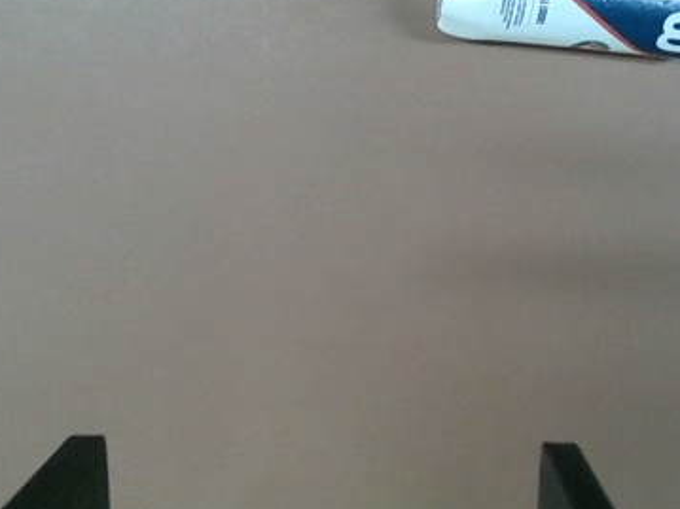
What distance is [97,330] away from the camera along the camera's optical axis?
67.9 centimetres

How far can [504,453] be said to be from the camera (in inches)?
27.32

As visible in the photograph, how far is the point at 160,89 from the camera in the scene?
2.017 ft

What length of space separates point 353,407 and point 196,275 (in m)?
0.188

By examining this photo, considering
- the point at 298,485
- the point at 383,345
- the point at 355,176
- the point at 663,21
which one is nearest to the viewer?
the point at 663,21

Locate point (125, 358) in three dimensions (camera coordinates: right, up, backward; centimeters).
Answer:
(-19.5, -9.4, -68.6)

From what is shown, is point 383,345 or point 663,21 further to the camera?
point 383,345

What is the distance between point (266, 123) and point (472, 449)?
35.5 centimetres

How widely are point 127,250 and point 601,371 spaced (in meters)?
0.439

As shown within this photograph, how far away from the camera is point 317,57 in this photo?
60.1 centimetres

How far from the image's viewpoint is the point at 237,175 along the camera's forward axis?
632 millimetres

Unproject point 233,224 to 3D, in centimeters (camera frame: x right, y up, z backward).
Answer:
(-9.2, 2.7, -64.4)

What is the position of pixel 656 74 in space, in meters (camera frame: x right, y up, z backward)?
(0.264, 0.150, -0.590)

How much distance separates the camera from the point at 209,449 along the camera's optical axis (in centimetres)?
70.8

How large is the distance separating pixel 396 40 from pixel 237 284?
9.98 inches

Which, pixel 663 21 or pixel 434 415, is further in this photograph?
pixel 434 415

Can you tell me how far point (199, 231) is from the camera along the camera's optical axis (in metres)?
0.648

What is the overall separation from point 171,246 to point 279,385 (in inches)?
6.30

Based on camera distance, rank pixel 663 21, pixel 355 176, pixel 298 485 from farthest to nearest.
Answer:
pixel 298 485 → pixel 355 176 → pixel 663 21

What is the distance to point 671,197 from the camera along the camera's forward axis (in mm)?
618

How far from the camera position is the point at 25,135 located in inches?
24.85

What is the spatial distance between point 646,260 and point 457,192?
179mm

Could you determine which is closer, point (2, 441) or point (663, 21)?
point (663, 21)
